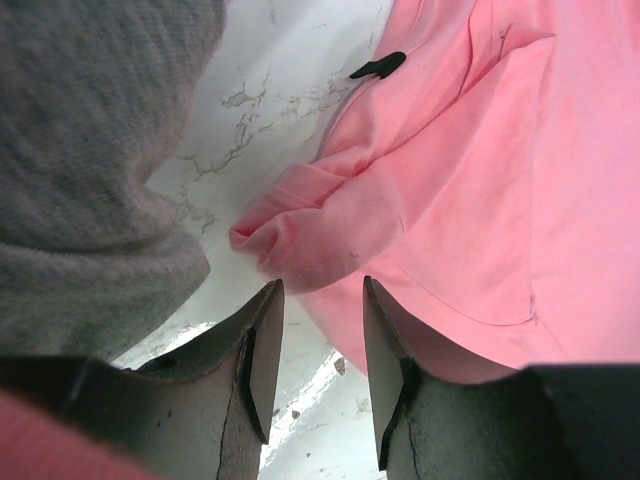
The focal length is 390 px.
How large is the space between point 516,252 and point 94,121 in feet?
0.838

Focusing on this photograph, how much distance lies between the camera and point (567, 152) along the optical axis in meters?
0.266

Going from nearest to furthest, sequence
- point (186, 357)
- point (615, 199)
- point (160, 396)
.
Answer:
point (160, 396) → point (186, 357) → point (615, 199)

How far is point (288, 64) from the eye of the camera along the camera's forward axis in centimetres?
17.3

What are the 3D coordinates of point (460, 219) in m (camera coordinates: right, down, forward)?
(0.078, -0.013, 0.228)

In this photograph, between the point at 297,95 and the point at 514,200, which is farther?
the point at 514,200

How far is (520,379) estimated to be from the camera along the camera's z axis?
0.117ft

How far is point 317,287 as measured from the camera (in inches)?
7.60

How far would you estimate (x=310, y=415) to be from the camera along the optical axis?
0.207 metres

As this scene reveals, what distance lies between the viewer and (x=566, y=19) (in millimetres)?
245

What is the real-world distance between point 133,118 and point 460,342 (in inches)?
9.33

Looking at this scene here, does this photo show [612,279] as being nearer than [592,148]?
No

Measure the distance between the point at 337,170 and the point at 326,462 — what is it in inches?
6.29

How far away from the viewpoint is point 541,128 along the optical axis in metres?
0.250

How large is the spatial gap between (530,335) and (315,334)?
17.0 cm

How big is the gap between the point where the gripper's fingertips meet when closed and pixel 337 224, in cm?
5.4

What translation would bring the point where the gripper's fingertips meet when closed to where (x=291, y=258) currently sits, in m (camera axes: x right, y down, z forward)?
(-0.015, -0.011, 0.037)

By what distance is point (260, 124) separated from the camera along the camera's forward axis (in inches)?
6.77

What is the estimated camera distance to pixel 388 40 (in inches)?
7.61

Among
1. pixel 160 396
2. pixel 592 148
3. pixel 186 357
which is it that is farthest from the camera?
pixel 592 148

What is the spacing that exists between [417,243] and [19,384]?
19.9 centimetres

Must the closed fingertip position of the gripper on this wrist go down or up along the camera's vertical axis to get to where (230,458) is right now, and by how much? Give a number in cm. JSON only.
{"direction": "down", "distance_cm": 2.2}

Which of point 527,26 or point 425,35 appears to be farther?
point 527,26

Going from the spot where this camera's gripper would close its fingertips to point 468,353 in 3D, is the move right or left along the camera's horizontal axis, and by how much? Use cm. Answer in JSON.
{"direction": "right", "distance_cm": 3.2}

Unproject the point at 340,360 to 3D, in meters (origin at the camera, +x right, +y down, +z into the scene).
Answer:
(0.008, 0.064, 0.210)

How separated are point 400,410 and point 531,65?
0.238 metres

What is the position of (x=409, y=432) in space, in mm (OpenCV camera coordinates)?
(14, 33, 67)
